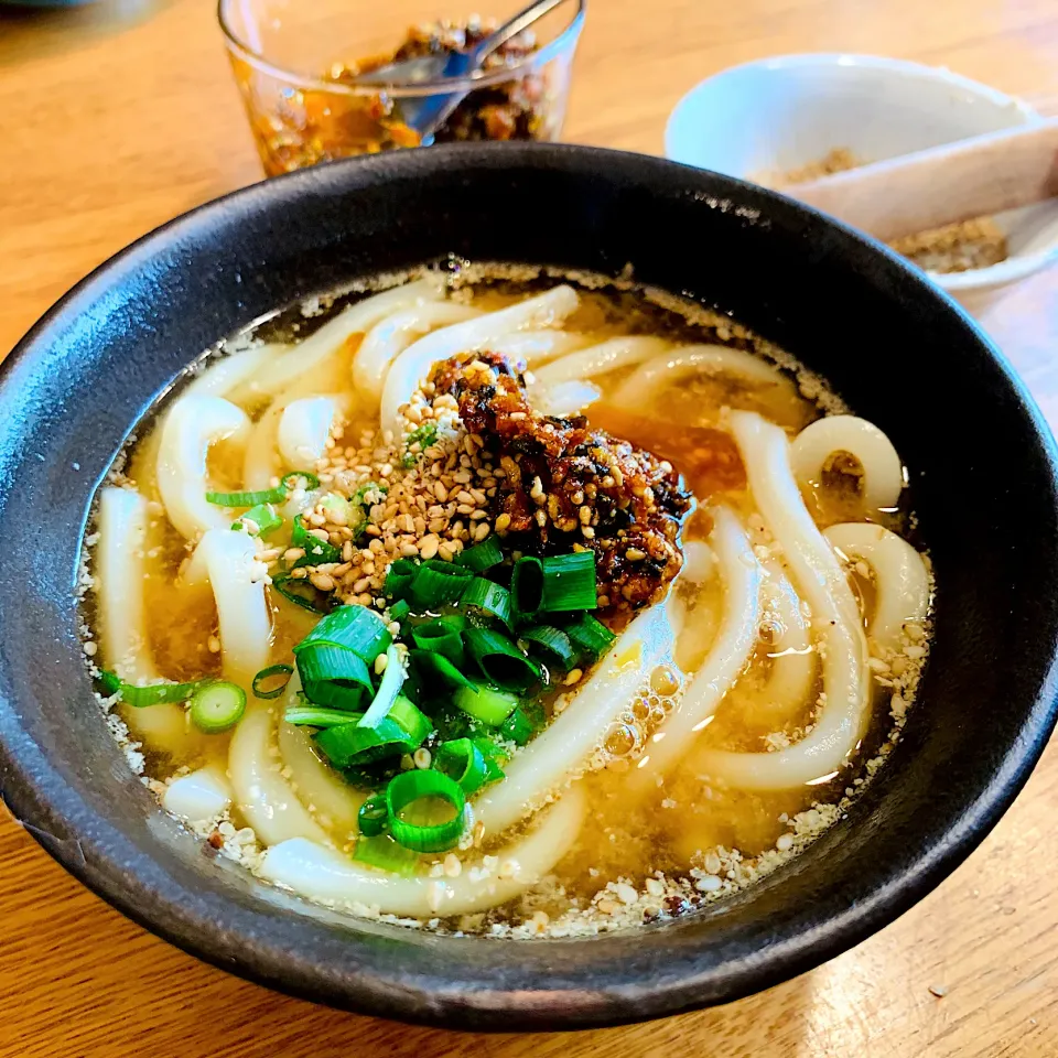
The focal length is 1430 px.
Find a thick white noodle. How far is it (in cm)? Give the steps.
Location: (827, 619)
Opposite edges: (777, 428), (813, 781)
Span in pixels = √((813 - 777)² + (781 - 428)²) = 355 px
Real span ≈ 6.4 cm
Depth = focal length · real span / span in pixels = 1430 · 6.4 / 355 = 25.8 cm
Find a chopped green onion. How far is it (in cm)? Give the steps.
Location: (263, 493)
Opposite edges: (208, 501), (319, 478)
Span in pixels = √((319 - 208)² + (501 - 478)²) = 113 px
Real span ≈ 2.1 cm
Depth = focal length · real span / span in pixels = 1430 · 2.1 / 113 = 26.6 cm
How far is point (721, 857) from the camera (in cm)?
23.2
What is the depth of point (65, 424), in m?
0.258
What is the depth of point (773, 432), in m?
0.284
